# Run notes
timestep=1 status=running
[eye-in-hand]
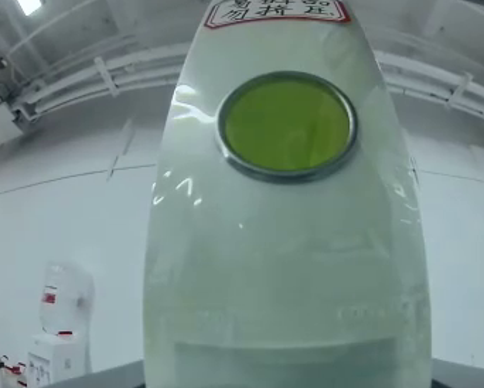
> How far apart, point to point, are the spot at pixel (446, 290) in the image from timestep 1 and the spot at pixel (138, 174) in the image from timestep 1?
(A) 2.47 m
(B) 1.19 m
A
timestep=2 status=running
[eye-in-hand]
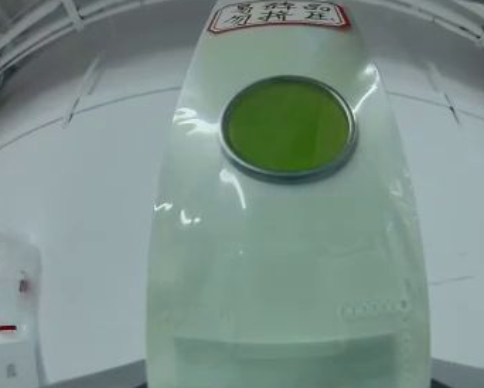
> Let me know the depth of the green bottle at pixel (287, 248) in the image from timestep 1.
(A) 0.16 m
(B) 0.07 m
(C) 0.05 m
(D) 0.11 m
B
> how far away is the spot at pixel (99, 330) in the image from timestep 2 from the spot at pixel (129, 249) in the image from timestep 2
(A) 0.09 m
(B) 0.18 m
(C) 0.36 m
C
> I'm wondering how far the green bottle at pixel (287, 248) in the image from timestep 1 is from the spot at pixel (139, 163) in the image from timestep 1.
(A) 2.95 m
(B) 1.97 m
B
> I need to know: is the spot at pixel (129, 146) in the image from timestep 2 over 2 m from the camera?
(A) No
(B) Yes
A
